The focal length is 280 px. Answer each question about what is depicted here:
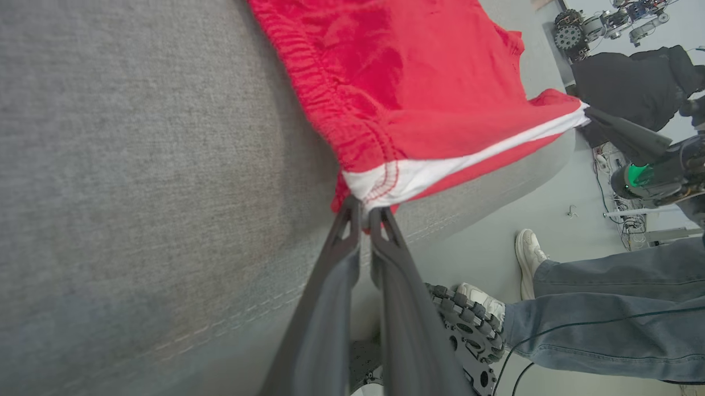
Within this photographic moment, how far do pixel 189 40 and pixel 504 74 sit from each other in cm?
27.0

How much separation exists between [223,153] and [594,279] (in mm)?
899

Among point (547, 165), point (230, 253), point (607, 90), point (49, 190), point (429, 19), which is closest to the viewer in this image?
point (49, 190)

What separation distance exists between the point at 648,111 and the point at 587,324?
5.816 ft

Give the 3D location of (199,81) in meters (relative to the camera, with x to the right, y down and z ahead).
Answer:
(-0.057, -0.044, 0.102)

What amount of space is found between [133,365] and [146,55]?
10.5 centimetres

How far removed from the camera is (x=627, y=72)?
155.1 cm

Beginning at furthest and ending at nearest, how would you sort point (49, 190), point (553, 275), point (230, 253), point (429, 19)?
point (553, 275) > point (429, 19) > point (230, 253) > point (49, 190)

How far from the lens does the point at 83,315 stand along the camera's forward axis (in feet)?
0.27

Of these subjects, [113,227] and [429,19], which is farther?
[429,19]

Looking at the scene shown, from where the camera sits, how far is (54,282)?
0.249ft

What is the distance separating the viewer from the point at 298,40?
0.397 ft

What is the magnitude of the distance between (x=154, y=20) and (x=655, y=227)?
10.045 ft

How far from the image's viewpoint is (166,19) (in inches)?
3.77

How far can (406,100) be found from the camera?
0.526 feet

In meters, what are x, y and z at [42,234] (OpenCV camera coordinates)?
(-0.088, 0.011, 0.074)

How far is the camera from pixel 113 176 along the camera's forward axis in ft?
0.28

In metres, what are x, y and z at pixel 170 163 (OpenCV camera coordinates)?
(-0.063, -0.012, 0.095)

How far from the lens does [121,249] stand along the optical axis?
87mm

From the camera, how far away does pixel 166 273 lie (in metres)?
0.10

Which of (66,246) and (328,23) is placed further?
(328,23)

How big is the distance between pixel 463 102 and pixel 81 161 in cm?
21.6
